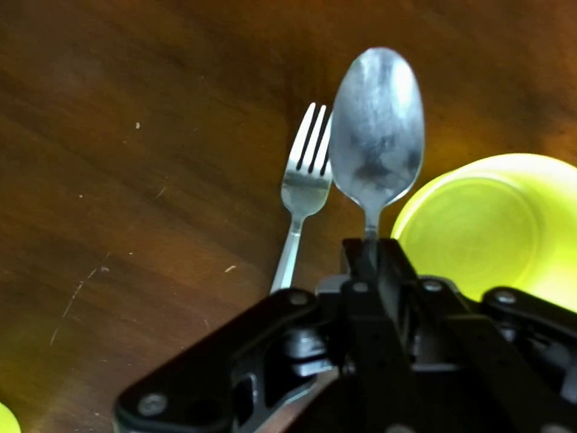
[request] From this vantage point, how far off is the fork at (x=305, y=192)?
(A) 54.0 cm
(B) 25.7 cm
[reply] (B)
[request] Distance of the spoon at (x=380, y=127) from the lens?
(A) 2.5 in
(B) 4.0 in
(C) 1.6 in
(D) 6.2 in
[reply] (D)
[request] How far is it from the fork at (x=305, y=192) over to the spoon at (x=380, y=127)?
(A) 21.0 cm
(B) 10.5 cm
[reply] (B)
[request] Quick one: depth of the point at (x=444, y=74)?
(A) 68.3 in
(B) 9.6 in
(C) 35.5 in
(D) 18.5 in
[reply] (B)
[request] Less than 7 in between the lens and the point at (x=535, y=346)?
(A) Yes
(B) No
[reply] (A)
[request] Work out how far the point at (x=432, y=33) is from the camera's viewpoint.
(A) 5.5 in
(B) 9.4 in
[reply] (B)
